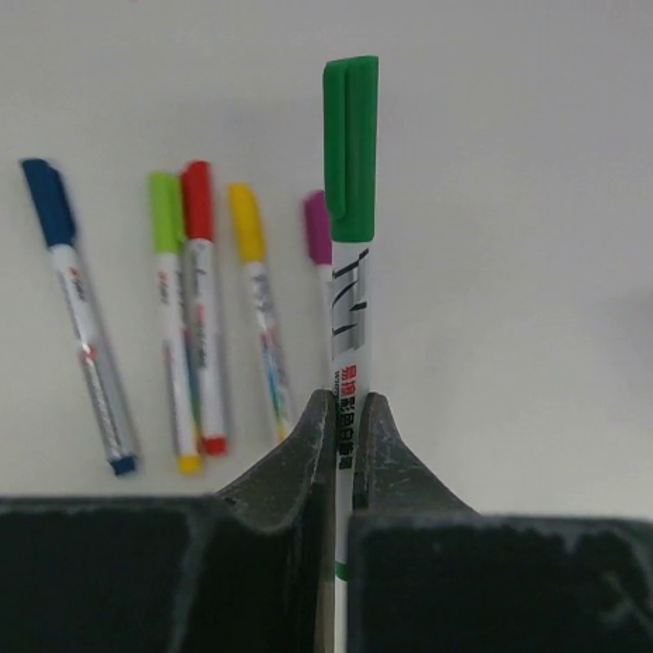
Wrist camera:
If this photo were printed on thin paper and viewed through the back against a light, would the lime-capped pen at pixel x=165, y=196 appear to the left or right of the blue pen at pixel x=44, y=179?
Left
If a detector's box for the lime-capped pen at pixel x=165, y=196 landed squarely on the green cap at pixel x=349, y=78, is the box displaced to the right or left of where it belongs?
Right
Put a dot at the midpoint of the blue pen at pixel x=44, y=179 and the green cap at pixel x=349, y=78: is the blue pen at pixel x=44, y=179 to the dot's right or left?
Left
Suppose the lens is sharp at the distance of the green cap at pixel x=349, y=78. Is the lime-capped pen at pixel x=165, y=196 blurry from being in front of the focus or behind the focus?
Behind the focus
